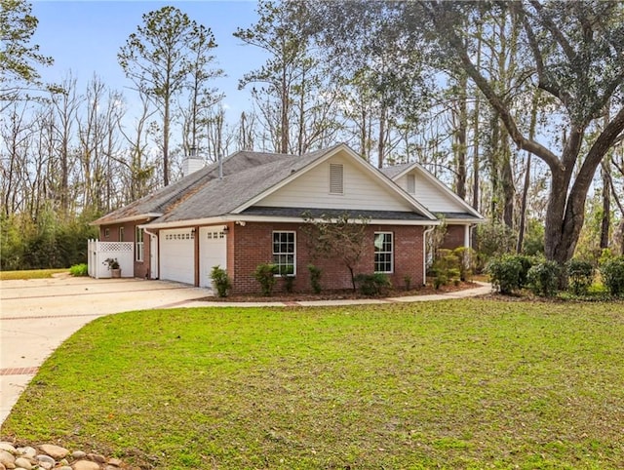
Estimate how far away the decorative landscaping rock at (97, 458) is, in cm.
410.2
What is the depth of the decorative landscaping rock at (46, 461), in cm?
401.6
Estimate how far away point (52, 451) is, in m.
4.164
